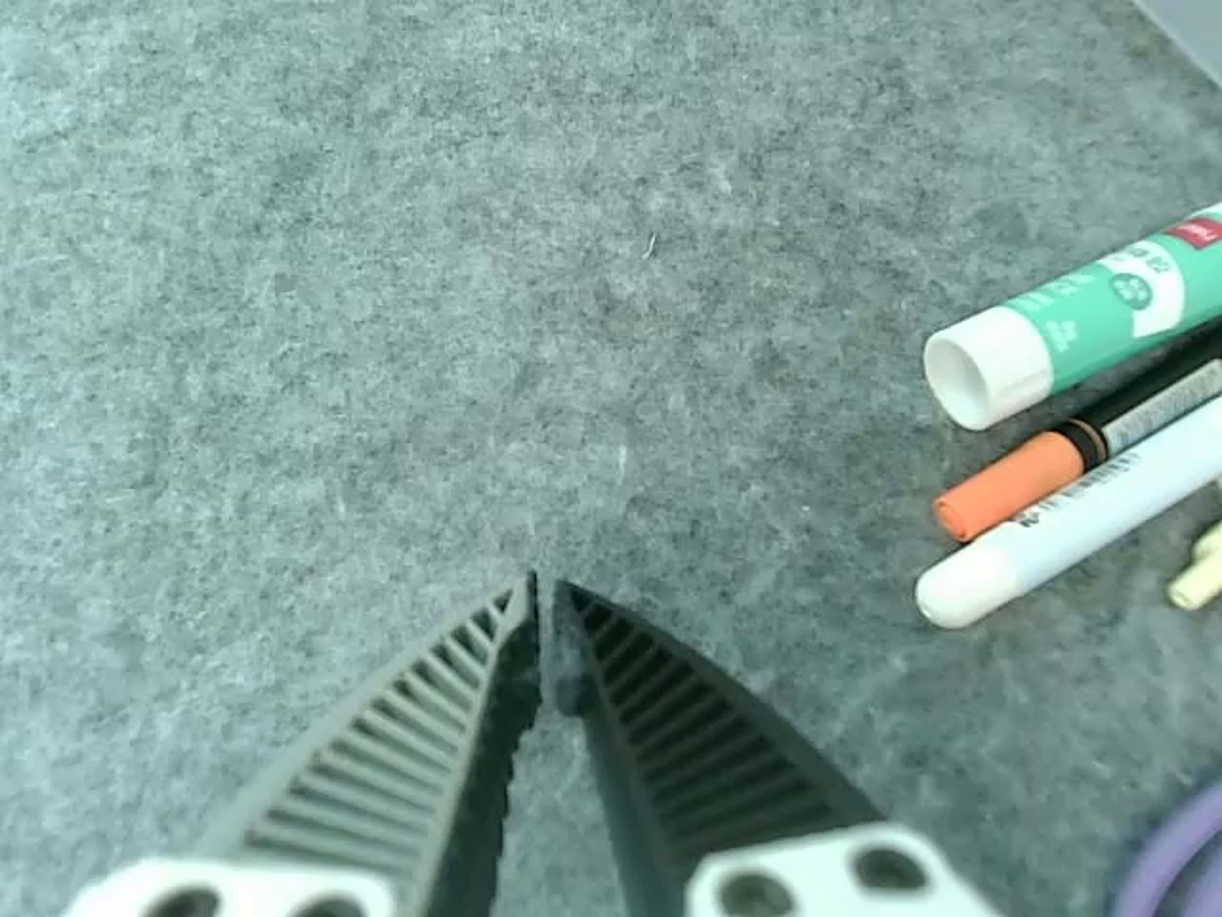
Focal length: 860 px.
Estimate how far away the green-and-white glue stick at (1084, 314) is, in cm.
15.6
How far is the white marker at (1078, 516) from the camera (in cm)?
14.7
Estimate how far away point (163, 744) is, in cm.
14.7
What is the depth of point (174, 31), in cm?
19.1
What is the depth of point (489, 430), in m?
0.164
